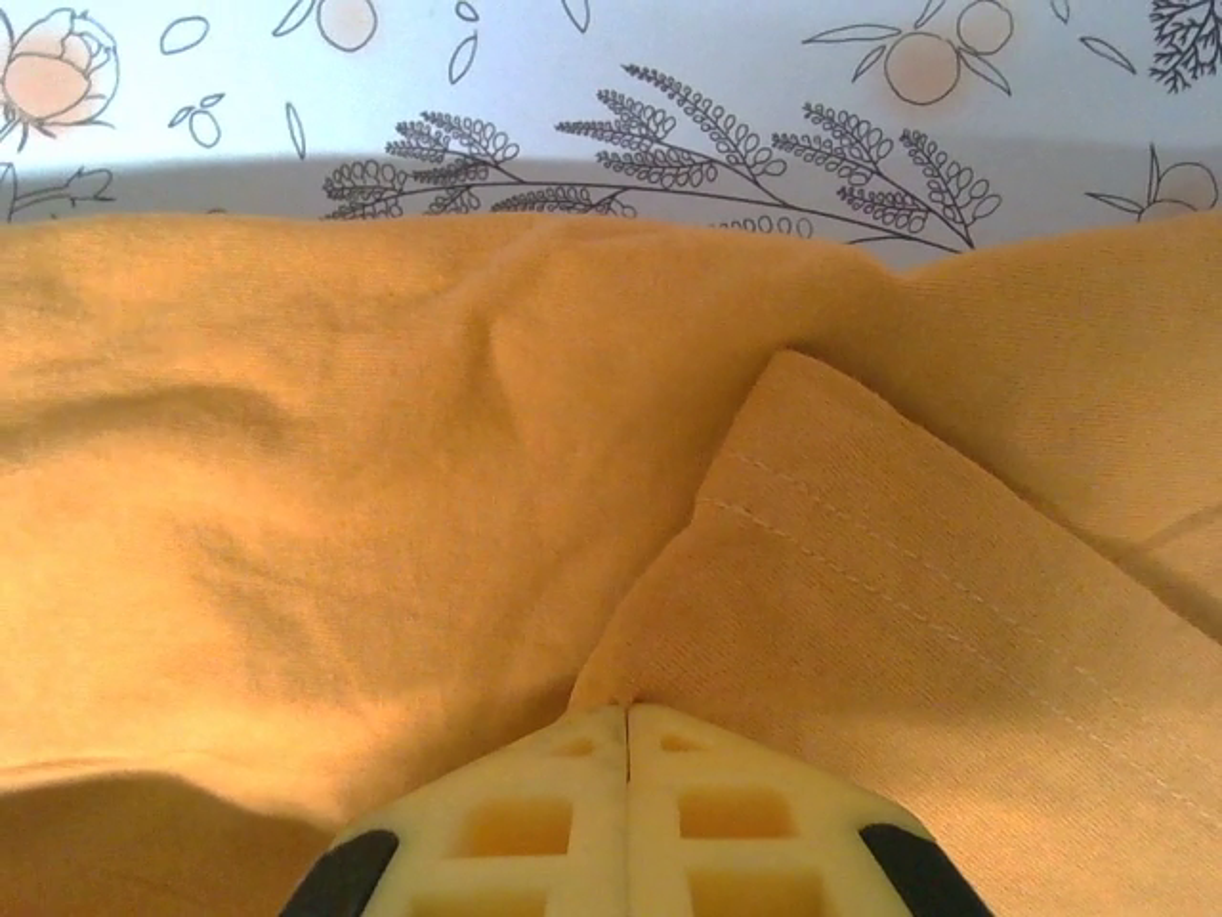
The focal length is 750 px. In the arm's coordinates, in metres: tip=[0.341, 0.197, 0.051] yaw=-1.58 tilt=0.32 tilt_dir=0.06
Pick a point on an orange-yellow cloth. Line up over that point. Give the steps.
Orange-yellow cloth: pixel (367, 497)
Spot straight below the gripper: (626, 712)
Gap right in the picture ≈ -0.037 m
Gap up in the picture ≈ 0.029 m
Picture right, in the arm's axes = (cos(yaw), sin(yaw)) = (cos(-1.58), sin(-1.58)) = (-0.009, -1.000)
Picture up, in the arm's axes = (-sin(yaw), cos(yaw)) = (1.000, -0.009)
Move = gap right × picture right + gap up × picture up = -0.037 × (-0.009, -1.000) + 0.029 × (1.000, -0.009) = (0.029, 0.037) m
New position = tip + move = (0.341, 0.197) + (0.029, 0.037) = (0.370, 0.234) m
Length of the move = √(0.029² + 0.037²) = 0.047 m
Lined up already (within 0.02 m)? 0.047 ≥ 0.02, so no
